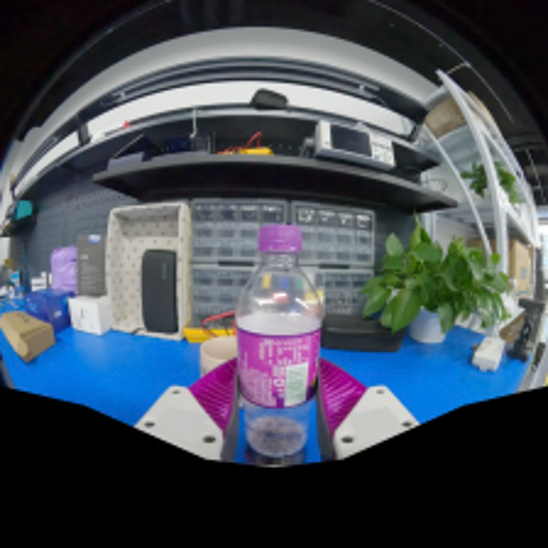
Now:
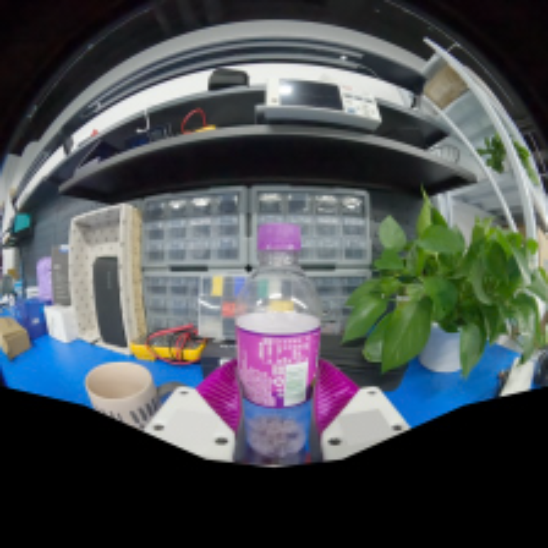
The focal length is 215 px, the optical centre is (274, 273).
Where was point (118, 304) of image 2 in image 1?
[173, 293]
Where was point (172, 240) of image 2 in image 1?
[221, 239]
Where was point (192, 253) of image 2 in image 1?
[239, 251]
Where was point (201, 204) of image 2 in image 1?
[249, 211]
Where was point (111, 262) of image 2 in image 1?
[167, 255]
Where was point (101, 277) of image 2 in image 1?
[153, 269]
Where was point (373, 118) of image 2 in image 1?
[389, 163]
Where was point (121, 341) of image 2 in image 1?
[171, 328]
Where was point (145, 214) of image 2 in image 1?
[194, 213]
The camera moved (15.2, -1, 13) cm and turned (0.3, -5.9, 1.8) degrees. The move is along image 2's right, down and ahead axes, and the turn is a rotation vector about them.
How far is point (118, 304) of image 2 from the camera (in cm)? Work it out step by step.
Same point in image 1: (173, 293)
Lens distortion: too large to triangulate
Depth ≈ 38.2 cm
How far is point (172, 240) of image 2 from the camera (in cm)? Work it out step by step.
Same point in image 1: (221, 239)
Lens distortion: too large to triangulate
Depth ≈ 46.1 cm
